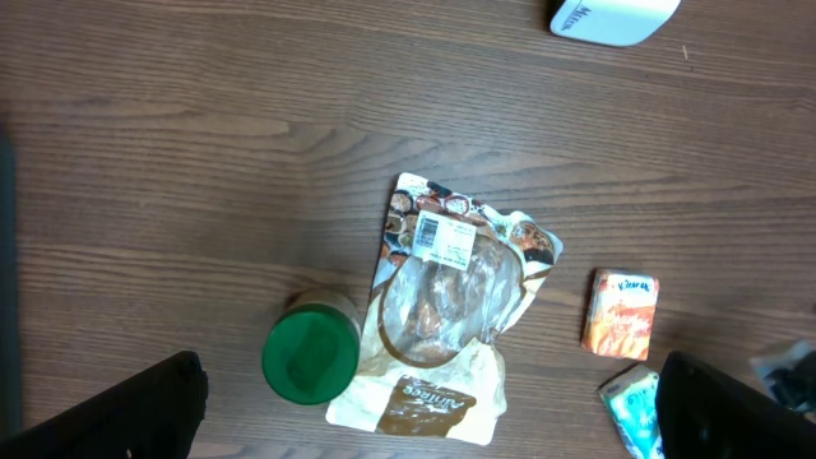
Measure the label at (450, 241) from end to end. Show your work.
True size ~ 4.8 cm
Opposite edges: (415, 233), (472, 247)
Size in pixels = sqrt((472 - 415)**2 + (247 - 233)**2) = 59 px
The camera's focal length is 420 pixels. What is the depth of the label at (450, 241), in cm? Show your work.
Distance = focal length * true size / size in pixels = 420 * 4.8 / 59 = 34.2 cm
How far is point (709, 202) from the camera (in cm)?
39.8
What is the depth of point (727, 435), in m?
0.06
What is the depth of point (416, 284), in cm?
35.5
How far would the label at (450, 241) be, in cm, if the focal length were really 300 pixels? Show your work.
Distance = focal length * true size / size in pixels = 300 * 4.8 / 59 = 24.4 cm
